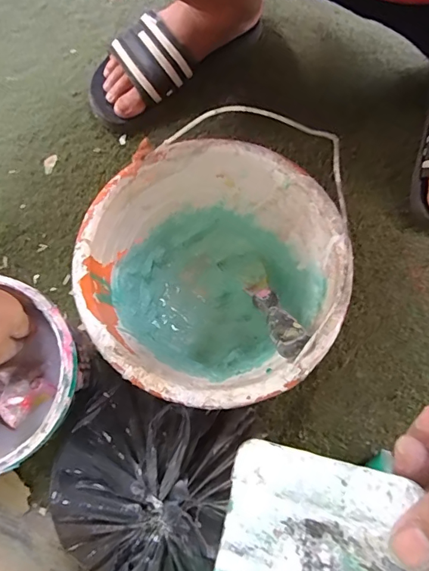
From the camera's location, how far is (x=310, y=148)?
23.46 inches

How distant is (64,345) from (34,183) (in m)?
0.285

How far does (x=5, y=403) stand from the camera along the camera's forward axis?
1.223ft

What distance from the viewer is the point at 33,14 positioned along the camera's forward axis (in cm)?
64.2

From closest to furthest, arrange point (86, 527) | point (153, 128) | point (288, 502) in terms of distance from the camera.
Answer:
point (288, 502), point (86, 527), point (153, 128)

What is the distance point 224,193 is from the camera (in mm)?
490

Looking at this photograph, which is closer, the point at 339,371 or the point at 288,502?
the point at 288,502

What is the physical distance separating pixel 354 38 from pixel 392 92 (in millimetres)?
103

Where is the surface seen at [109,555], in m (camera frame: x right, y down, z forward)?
(-0.088, 0.226, 0.376)

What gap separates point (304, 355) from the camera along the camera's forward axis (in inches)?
14.97

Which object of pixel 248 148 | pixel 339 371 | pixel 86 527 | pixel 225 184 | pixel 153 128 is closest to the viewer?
pixel 86 527

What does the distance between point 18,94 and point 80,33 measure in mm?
126

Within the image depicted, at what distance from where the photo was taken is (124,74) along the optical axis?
580 mm

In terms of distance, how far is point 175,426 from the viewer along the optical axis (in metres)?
0.397

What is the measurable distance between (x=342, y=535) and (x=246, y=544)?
0.134ft

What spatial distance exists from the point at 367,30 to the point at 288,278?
41.5cm

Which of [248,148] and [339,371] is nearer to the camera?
[248,148]

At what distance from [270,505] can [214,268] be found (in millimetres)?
380

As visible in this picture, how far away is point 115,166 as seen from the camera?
1.930 ft

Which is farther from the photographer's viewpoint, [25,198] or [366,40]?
[366,40]

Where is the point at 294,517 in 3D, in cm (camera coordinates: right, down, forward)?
(3.4, 10.0, 19.3)

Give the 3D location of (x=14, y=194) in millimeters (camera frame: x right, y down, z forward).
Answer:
(-255, -117, 574)

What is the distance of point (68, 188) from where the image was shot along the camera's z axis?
1.897 feet
